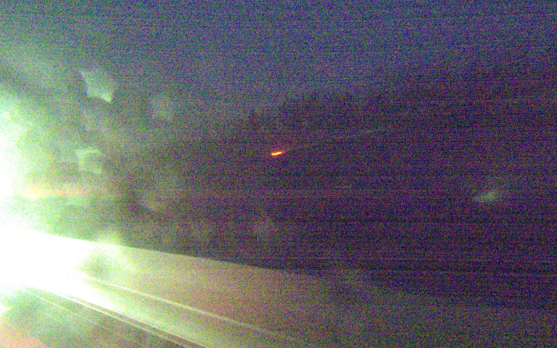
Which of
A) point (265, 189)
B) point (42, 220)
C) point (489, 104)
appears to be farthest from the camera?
point (489, 104)

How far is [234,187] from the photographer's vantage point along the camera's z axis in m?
6.30

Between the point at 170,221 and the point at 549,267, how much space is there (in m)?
5.19

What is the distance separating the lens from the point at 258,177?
5.43 metres

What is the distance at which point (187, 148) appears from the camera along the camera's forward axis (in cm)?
7491

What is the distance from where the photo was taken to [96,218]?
317 inches

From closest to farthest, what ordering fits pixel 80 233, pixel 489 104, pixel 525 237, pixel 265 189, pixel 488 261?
pixel 488 261 < pixel 525 237 < pixel 265 189 < pixel 80 233 < pixel 489 104

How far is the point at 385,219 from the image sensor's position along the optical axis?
4.07 meters

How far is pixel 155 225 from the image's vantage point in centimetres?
647

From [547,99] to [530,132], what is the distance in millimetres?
4796

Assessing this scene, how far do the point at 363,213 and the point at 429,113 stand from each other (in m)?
32.5

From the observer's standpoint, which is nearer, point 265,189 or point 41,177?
point 265,189

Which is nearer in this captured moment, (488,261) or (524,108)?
(488,261)

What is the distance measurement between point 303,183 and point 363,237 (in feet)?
5.50

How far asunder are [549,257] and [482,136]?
2722 centimetres

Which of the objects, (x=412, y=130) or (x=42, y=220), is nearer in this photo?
(x=42, y=220)

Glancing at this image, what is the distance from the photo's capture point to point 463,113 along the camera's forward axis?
102 ft

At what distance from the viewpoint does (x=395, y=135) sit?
3635 cm

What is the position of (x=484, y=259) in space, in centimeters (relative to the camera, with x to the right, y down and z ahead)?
(150, 61, 288)

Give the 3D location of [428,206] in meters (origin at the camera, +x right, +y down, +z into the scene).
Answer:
(1.52, 0.32, 4.02)

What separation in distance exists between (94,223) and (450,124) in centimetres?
2860

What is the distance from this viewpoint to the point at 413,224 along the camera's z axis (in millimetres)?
3816

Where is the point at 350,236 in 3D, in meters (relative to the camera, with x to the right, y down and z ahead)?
(0.73, 0.62, 4.01)
